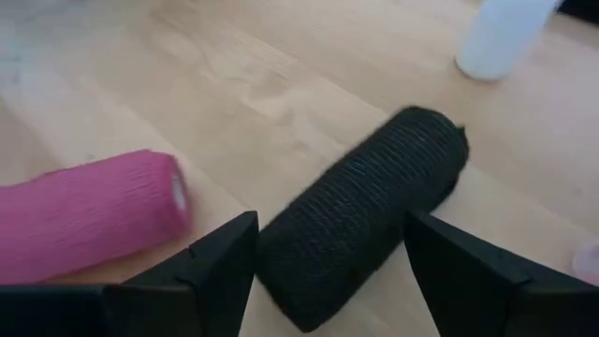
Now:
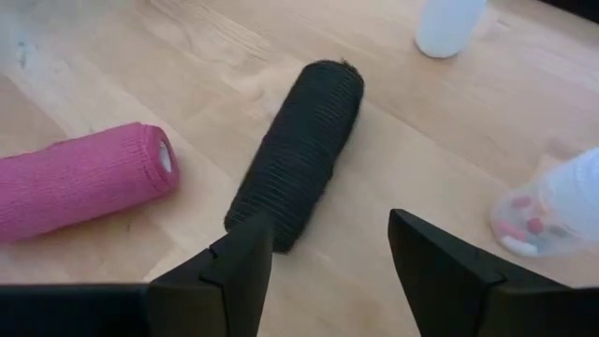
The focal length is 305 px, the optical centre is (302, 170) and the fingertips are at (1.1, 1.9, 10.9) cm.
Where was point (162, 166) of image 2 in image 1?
[175, 203]
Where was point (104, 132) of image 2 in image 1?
[106, 161]
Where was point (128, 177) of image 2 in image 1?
[134, 218]
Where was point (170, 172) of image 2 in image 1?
[184, 210]
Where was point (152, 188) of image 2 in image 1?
[162, 231]
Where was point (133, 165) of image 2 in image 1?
[141, 202]
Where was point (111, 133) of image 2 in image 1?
[115, 162]
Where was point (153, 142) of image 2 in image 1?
[166, 174]
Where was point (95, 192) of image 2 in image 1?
[93, 236]
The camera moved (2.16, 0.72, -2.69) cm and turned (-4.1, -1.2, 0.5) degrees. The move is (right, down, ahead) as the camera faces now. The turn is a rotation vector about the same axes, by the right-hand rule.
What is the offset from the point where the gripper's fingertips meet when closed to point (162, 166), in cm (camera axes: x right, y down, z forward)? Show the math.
In image 1: (175, 203)
Lens distortion: small
Corrected for the turn = (175, 203) rotated by (4.1, 1.2, -0.5) degrees = (183, 182)
Shift in x = 183 - 162 = 21 px
Pixels from centre = 183 - 302 = -119 px
Depth = (focal length * move right - pixels from centre * move ahead) / shift = (305 * 2.16 - (-119) * (-2.69)) / 21 = (658.8 - 320.11) / 21 = 338.69 / 21 = 16.1 cm
Right of the camera = (x - centre x) * depth / focal length = (162 - 302) * 16.1 / 305 = -7.4 cm
Down from the camera = (y - centre y) * depth / focal length = (166 - 170) * 16.1 / 305 = -0.2 cm
Offset = (right, down, depth) - fingertips = (-7.4, -0.2, 16.1) - (1.1, 1.9, 10.9) = (-8.5, -2.1, 5.2) cm
If I closed now, would that point be between the fingertips? no
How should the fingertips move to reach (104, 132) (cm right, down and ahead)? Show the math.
In image 1: (106, 161)
Lens distortion: small
Corrected for the turn = (106, 161) rotated by (4.1, 1.2, -0.5) degrees = (114, 141)
Shift in x = 114 - 104 = 10 px
Pixels from centre = 114 - 302 = -188 px
Depth = (focal length * move right - pixels from centre * move ahead) / shift = (305 * 2.16 - (-188) * (-2.69)) / 10 = (658.8 - 505.72) / 10 = 153.08 / 10 = 15.3 cm
Right of the camera = (x - centre x) * depth / focal length = (104 - 302) * 15.3 / 305 = -9.9 cm
Down from the camera = (y - centre y) * depth / focal length = (132 - 170) * 15.3 / 305 = -1.9 cm
Offset = (right, down, depth) - fingertips = (-9.9, -1.9, 15.3) - (1.1, 1.9, 10.9) = (-11.0, -3.8, 4.4) cm
If I closed now, would that point be between the fingertips? no
